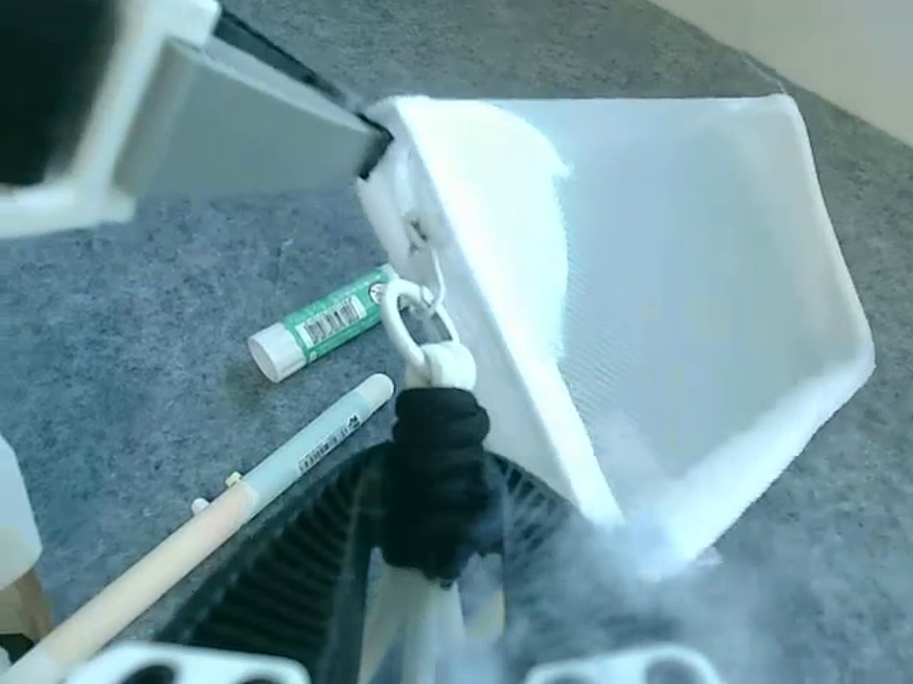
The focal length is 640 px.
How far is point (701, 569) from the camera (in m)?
0.217
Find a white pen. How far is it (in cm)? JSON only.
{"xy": [307, 441], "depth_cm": 22.7}
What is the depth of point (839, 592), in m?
0.217
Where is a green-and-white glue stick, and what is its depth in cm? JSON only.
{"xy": [330, 325], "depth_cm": 25.6}
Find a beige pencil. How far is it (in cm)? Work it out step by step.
Position in the image: (127, 584)
Endpoints: (190, 517), (216, 547)
Span in the image = sqrt((216 - 190)^2 + (547 - 517)^2) = 40 px
Physical span ≈ 1.2 cm
Depth = focal length * physical span / span in the image = 640 * 1.2 / 40 = 19.2 cm
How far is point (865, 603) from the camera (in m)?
0.215
